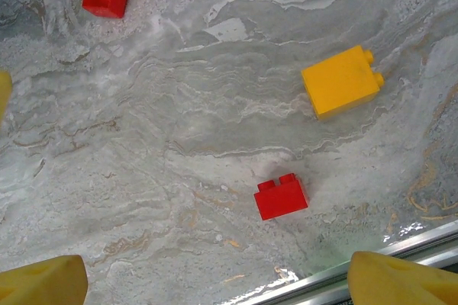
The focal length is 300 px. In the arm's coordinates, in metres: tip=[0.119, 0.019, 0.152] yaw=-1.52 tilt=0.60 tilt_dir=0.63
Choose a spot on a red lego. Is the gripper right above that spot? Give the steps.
Red lego: pixel (278, 200)
Going straight down, the gripper lands at: (276, 216)
Offset right in the image ~ 0.002 m
Offset up in the image ~ 0.010 m
Image right, in the arm's axes = (cos(yaw), sin(yaw)) = (cos(-1.52), sin(-1.52)) = (0.051, -0.999)
Image up, in the arm's axes = (-sin(yaw), cos(yaw)) = (0.999, 0.051)
Move = offset right * image right + offset up * image up = 0.002 * (0.051, -0.999) + 0.010 * (0.999, 0.051) = (0.010, -0.001) m
Goal = tip + move = (0.119, 0.019) + (0.010, -0.001) = (0.129, 0.018) m
Distance to move = sqrt(0.010**2 + (-0.001)**2) = 0.010 m
Lined up (within 0.02 m)? 0.010 < 0.02, so yes
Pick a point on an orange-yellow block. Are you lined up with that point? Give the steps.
Orange-yellow block: pixel (341, 82)
Going straight down, the gripper lands at: (276, 216)
Offset right in the image ~ 0.042 m
Offset up in the image ~ 0.085 m
Image right, in the arm's axes = (cos(yaw), sin(yaw)) = (cos(-1.52), sin(-1.52)) = (0.051, -0.999)
Image up, in the arm's axes = (-sin(yaw), cos(yaw)) = (0.999, 0.051)
Move = offset right * image right + offset up * image up = 0.042 * (0.051, -0.999) + 0.085 * (0.999, 0.051) = (0.087, -0.038) m
Goal = tip + move = (0.119, 0.019) + (0.087, -0.038) = (0.206, -0.019) m
Distance to move = sqrt(0.087**2 + (-0.038)**2) = 0.095 m
Lined up (within 0.02 m)? 0.095 >= 0.02, so no
